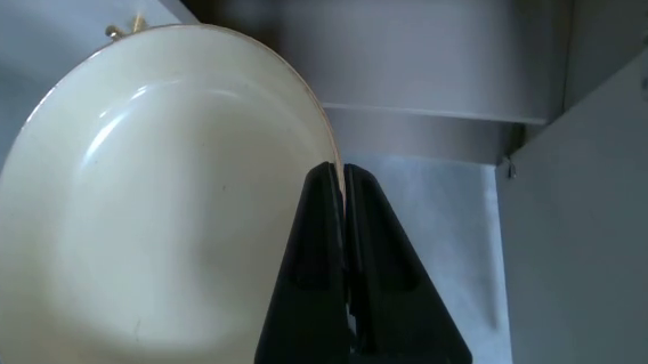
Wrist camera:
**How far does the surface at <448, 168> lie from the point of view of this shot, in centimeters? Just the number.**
83.5

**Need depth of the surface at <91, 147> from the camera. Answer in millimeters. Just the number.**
164

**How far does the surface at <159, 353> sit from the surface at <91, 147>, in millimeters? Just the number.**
94

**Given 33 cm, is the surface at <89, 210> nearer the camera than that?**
Yes

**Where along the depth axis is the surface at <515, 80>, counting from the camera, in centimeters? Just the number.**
46.3

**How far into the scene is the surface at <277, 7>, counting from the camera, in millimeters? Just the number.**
555

